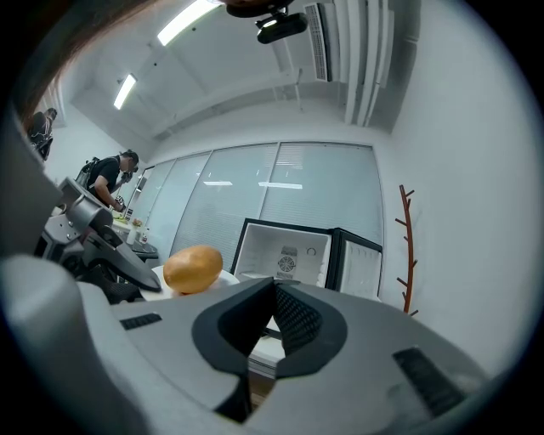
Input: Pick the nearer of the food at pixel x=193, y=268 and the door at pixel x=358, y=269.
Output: food
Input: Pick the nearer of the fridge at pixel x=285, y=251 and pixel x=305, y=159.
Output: fridge at pixel x=285, y=251
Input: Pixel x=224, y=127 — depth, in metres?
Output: 1.945
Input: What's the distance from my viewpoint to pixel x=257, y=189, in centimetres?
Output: 125.6
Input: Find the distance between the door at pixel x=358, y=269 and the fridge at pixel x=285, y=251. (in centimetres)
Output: 37.5
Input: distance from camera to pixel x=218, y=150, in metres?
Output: 1.711
